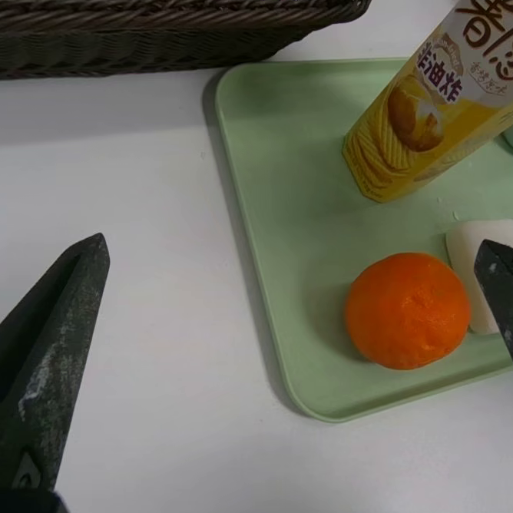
Could you check which is nearer to the camera, the dark basket located at 8,33 or the white soap bar located at 462,246?
1: the dark basket
2: the white soap bar
1
Compare the depth of the orange located at 408,308 and the tray located at 322,231. Which is farther?
1: the tray
2: the orange
1
Would a 100 mm slot accommodate the orange located at 408,308 widthwise?
1: No
2: Yes
2
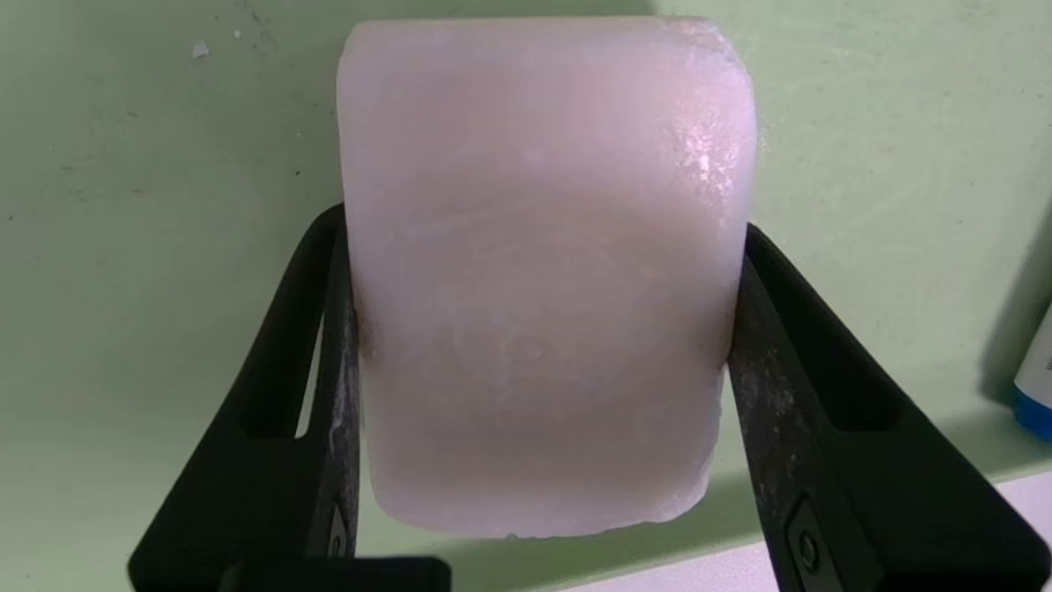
Could you check which is nearer to the camera, the soap located at 551,132 or the green tray located at 69,180?
1: the green tray
2: the soap
2
Would a 29 mm slot accommodate the soap located at 551,132 widthwise?
1: No
2: Yes
1
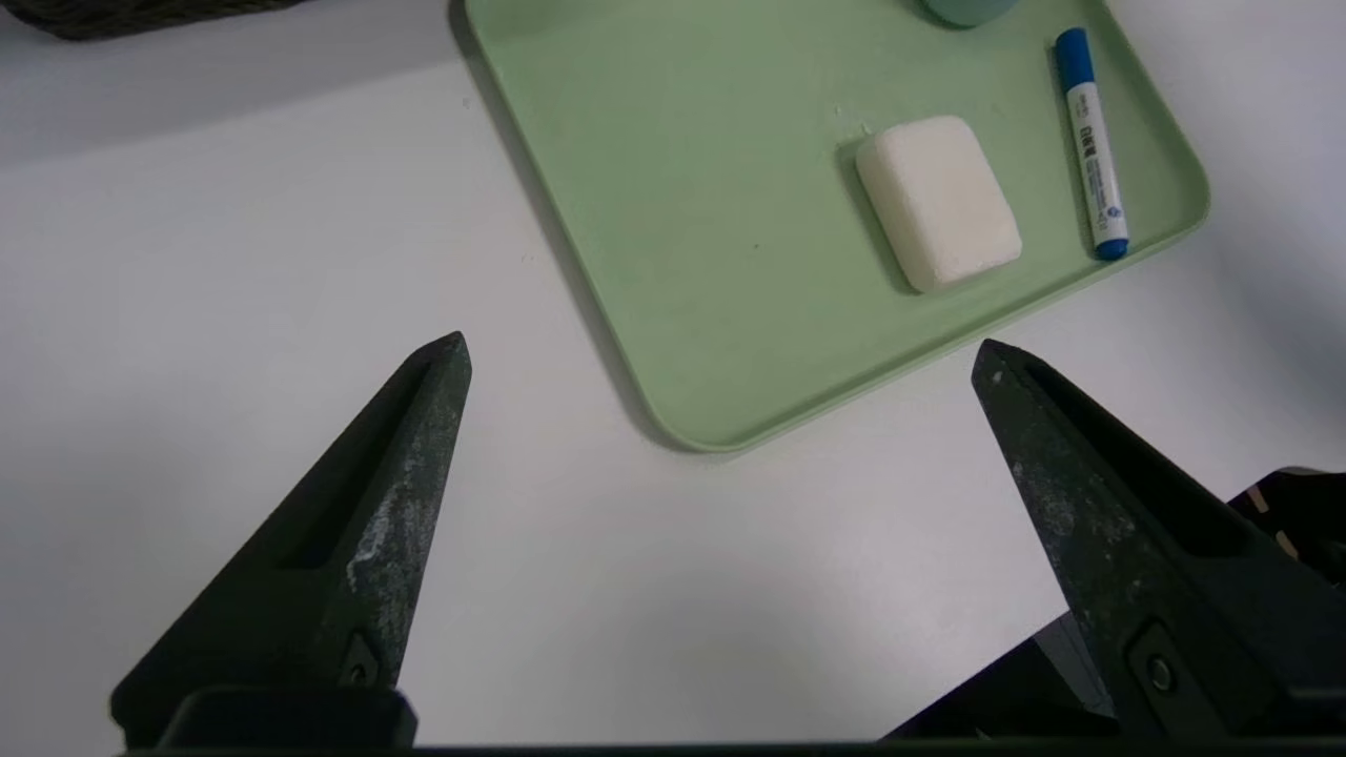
Could you check which is nearer to the camera, the white soap bar located at 928,177 or the blue cap located at 1073,43?
1: the white soap bar
2: the blue cap
1
Would a 30 mm slot accommodate the white soap bar located at 928,177 widthwise?
1: Yes
2: No
2
